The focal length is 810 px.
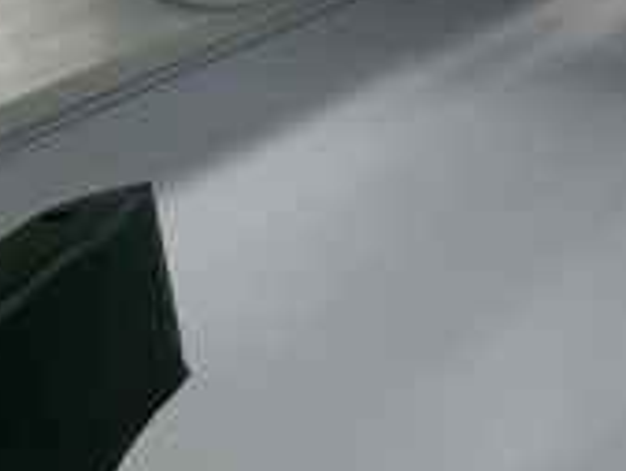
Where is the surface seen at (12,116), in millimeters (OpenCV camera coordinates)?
(-79, -32, 242)

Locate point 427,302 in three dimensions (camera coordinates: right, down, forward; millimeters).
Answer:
(28, 16, 192)

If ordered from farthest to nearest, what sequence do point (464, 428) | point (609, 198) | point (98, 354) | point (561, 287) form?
point (609, 198), point (561, 287), point (464, 428), point (98, 354)

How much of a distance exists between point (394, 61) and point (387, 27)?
0.068 ft

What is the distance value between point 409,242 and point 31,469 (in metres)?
0.143

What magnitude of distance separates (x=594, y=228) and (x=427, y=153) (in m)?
0.054

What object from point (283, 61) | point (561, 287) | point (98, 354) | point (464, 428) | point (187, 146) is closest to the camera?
point (98, 354)

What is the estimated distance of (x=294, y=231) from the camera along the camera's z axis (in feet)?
0.704

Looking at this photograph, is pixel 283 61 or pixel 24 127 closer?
pixel 24 127

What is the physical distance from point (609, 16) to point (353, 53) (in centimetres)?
9.3

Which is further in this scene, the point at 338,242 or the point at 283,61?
the point at 283,61

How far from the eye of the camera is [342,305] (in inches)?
7.68

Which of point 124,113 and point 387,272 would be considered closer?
point 387,272

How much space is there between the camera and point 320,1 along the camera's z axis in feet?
0.925

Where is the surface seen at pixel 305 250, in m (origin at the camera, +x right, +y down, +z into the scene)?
(-0.001, 0.004, 0.209)

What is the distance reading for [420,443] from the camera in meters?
0.166

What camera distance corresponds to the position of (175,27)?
0.858ft

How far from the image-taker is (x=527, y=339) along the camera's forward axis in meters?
0.180

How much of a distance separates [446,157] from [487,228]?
31mm

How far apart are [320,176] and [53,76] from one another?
82 mm

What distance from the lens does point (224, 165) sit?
0.237 m

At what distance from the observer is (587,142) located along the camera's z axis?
0.746ft

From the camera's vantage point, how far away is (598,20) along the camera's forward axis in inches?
10.74
